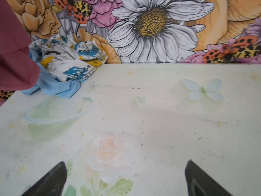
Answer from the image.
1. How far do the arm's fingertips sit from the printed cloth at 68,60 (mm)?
About 444 millimeters.
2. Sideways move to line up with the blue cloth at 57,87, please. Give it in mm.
Left by 239 millimeters.
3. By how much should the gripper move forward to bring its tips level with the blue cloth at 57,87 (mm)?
About 342 millimeters.
